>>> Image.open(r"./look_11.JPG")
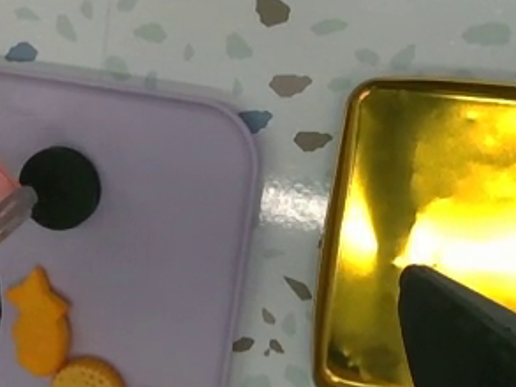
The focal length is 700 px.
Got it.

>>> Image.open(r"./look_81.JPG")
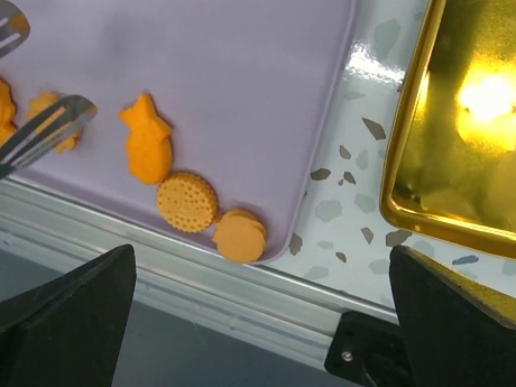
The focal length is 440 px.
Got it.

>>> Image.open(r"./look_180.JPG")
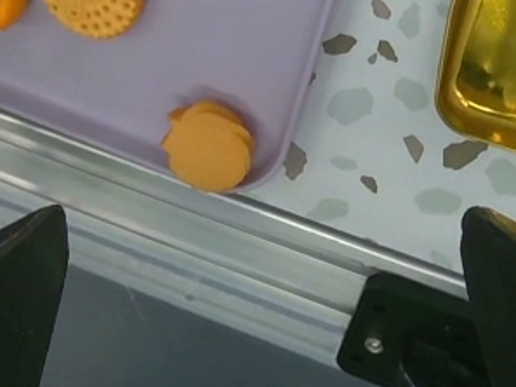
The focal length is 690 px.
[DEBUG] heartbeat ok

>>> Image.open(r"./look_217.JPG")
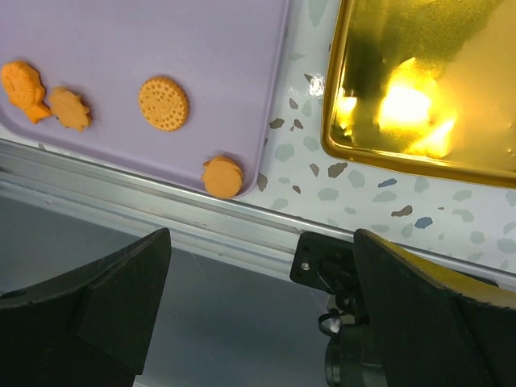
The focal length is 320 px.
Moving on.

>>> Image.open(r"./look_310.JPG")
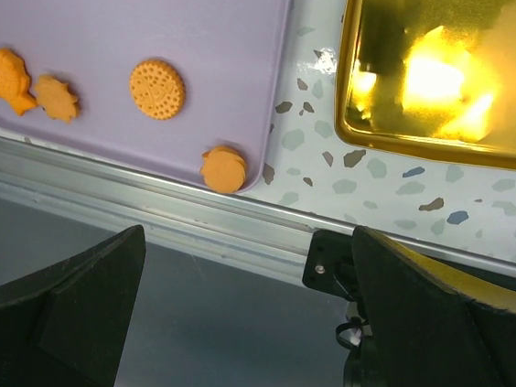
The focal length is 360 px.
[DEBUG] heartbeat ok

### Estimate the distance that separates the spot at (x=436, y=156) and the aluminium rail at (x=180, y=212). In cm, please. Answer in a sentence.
The distance of the spot at (x=436, y=156) from the aluminium rail at (x=180, y=212) is about 24.0 centimeters.

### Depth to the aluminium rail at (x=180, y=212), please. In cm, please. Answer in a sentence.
Measured from the camera, the aluminium rail at (x=180, y=212) is 36.8 centimeters away.

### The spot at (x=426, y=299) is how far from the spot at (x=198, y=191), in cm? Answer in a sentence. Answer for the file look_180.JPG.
In the real scene, the spot at (x=198, y=191) and the spot at (x=426, y=299) are separated by 12.0 centimeters, point to point.

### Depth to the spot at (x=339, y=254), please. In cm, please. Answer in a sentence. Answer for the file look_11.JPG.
The distance between the camera and the spot at (x=339, y=254) comes out to 36.7 centimeters.

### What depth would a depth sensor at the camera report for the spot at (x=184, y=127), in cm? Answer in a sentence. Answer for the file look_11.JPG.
Looking through the camera, the spot at (x=184, y=127) is about 36.8 centimeters away.

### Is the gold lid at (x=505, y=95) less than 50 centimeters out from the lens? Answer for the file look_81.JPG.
Yes.

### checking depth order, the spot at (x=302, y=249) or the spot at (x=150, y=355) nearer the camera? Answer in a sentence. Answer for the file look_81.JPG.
In the depth comparison of the spot at (x=302, y=249) and the spot at (x=150, y=355), the closer one is the spot at (x=302, y=249).

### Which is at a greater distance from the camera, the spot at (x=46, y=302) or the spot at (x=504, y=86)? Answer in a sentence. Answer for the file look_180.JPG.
Out of the spot at (x=46, y=302) and the spot at (x=504, y=86), the one further from the camera is the spot at (x=504, y=86).

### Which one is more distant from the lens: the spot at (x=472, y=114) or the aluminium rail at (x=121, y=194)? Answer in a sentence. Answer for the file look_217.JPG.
Comparing the spot at (x=472, y=114) with the aluminium rail at (x=121, y=194), the object at greater depth is the aluminium rail at (x=121, y=194).

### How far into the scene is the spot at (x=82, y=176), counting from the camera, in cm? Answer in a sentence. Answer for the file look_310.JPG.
In camera coordinates, the spot at (x=82, y=176) has a depth of 38.1 centimeters.

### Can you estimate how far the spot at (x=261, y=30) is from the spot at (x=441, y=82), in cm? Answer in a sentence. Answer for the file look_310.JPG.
The segment joining the spot at (x=441, y=82) and the spot at (x=261, y=30) has a length of 12.5 centimeters.

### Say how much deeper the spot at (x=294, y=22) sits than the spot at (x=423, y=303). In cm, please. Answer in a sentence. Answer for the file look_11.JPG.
The additional distance from the camera to the spot at (x=294, y=22), beyond the spot at (x=423, y=303), is 21.3 centimeters.

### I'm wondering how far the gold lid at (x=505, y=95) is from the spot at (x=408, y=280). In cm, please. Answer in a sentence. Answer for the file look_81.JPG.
In the real scene, the spot at (x=408, y=280) and the gold lid at (x=505, y=95) are separated by 15.3 centimeters, point to point.

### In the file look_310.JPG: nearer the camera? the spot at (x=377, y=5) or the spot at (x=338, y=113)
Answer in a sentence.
Checking the spot at (x=377, y=5) against the spot at (x=338, y=113), the one with less depth is the spot at (x=377, y=5).

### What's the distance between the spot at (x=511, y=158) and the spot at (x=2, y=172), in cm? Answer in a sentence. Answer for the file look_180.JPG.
Going straight from the spot at (x=511, y=158) to the spot at (x=2, y=172) covers 26.2 centimeters.

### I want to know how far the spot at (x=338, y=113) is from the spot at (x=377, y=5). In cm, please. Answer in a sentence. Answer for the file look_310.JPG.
Measured in 3D, the distance from the spot at (x=338, y=113) to the spot at (x=377, y=5) is 7.3 centimeters.

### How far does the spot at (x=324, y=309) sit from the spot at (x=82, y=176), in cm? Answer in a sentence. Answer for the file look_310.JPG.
The segment joining the spot at (x=82, y=176) and the spot at (x=324, y=309) has a length of 29.4 centimeters.

